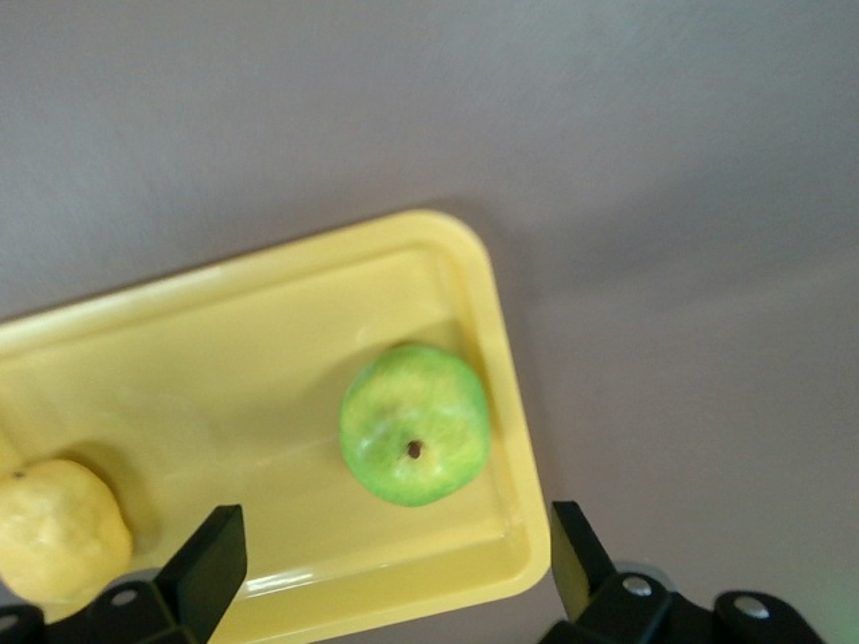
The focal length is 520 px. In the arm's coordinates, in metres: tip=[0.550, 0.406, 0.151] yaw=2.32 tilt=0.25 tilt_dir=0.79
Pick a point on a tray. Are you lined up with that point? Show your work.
Tray: pixel (192, 385)
Where the gripper would land: (407, 363)
Offset right in the picture ≈ -0.129 m
Offset up in the picture ≈ -0.029 m
Picture right, in the arm's axes = (cos(yaw), sin(yaw)) = (cos(2.32), sin(2.32)) = (-0.681, 0.732)
Picture up, in the arm's axes = (-sin(yaw), cos(yaw)) = (-0.732, -0.681)
Move = offset right * picture right + offset up * picture up = -0.129 * (-0.681, 0.732) + (-0.029) * (-0.732, -0.681) = (0.109, -0.075) m
Goal = tip + move = (0.550, 0.406) + (0.109, -0.075) = (0.659, 0.331) m
Distance to move = sqrt(0.109^2 + (-0.075)^2) = 0.132 m
Lined up (within 0.02 m)? 0.132 >= 0.02, so no
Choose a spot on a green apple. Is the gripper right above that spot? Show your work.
Green apple: pixel (416, 408)
Where the gripper would land: (407, 363)
Offset right in the picture ≈ 0.004 m
Offset up in the picture ≈ -0.013 m
Picture right, in the arm's axes = (cos(yaw), sin(yaw)) = (cos(2.32), sin(2.32)) = (-0.681, 0.732)
Picture up, in the arm's axes = (-sin(yaw), cos(yaw)) = (-0.732, -0.681)
Move = offset right * picture right + offset up * picture up = 0.004 * (-0.681, 0.732) + (-0.013) * (-0.732, -0.681) = (0.007, 0.012) m
Goal = tip + move = (0.550, 0.406) + (0.007, 0.012) = (0.557, 0.418) m
Distance to move = sqrt(0.007^2 + 0.012^2) = 0.014 m
Lined up (within 0.02 m)? 0.014 < 0.02, so yes
